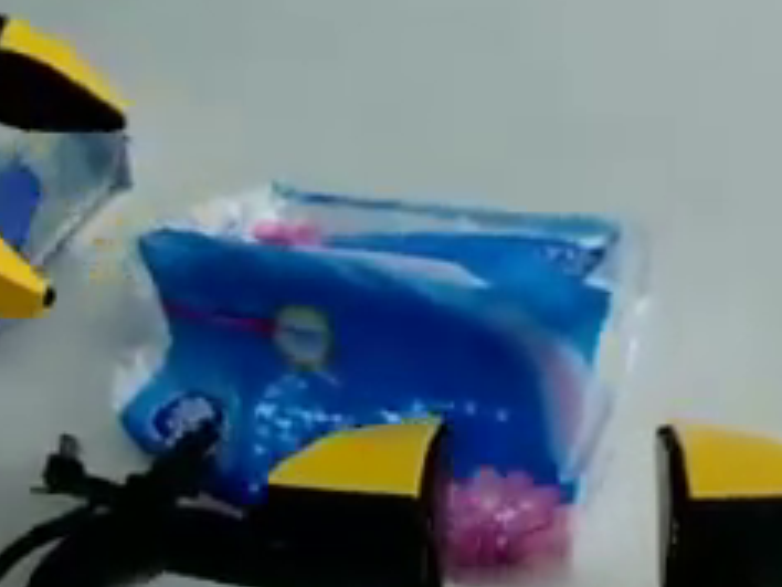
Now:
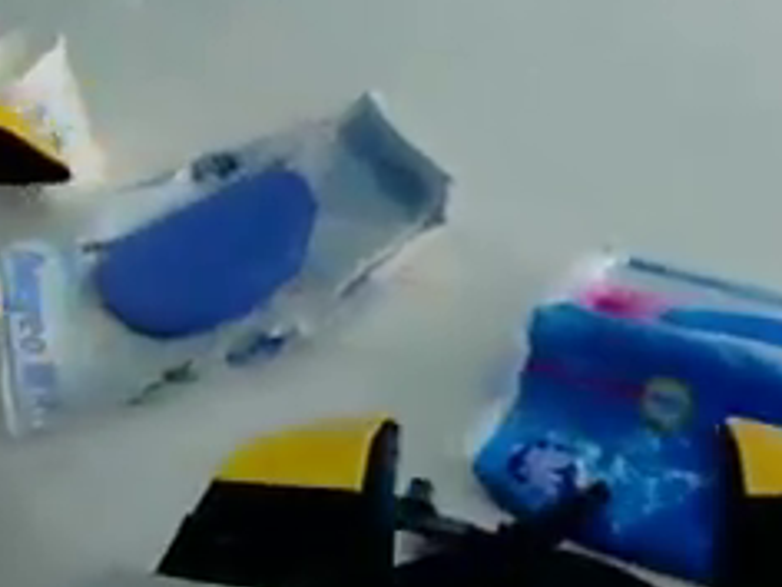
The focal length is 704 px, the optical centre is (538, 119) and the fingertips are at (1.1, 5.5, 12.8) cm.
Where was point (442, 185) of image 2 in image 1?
[122, 146]
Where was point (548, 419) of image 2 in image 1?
[194, 366]
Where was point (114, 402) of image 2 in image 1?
out of view
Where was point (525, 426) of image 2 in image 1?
[178, 377]
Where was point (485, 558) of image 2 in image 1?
[130, 517]
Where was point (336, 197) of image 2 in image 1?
[54, 179]
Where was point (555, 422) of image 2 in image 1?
[199, 369]
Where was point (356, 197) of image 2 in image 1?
[68, 176]
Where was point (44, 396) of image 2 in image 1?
out of view
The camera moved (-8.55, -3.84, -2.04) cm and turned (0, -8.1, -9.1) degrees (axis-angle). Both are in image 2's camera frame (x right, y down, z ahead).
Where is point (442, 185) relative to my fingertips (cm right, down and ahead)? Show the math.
In image 1: (122, 146)
Lens distortion: too large to triangulate
Depth ≈ 27.0 cm
Right of the camera = (x - centre x) · depth / focal length = (442 - 538) · 27.0 / 704 = -3.7 cm
Down from the camera = (y - centre y) · depth / focal length = (185 - 119) · 27.0 / 704 = 2.5 cm
From the fingertips = (right, down, depth) - fingertips = (-3.7, 2.5, 27.0) - (1.1, 5.5, 12.8) = (-4.8, -3.0, 14.2) cm
Would closing now pinch that exact spot? no
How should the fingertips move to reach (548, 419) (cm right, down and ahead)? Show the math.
In image 1: (194, 366)
Lens distortion: too large to triangulate
Depth ≈ 20.8 cm
Right of the camera ≈ 0.3 cm
Down from the camera ≈ 9.5 cm
From the fingertips = (right, down, depth) - fingertips = (0.3, 9.5, 20.8) - (1.1, 5.5, 12.8) = (-0.8, 4.0, 8.0) cm
Would closing now pinch that exact spot? no
